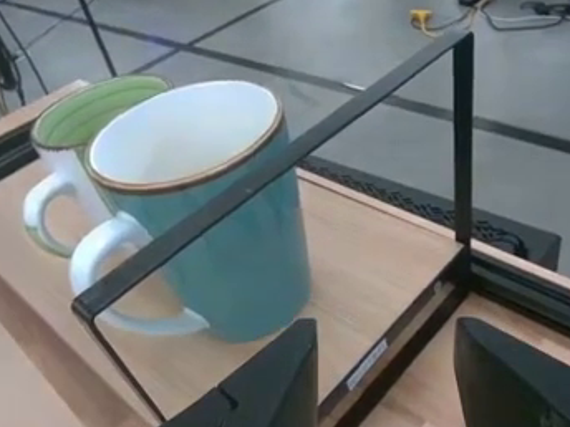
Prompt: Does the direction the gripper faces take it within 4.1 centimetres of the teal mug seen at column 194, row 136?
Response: no

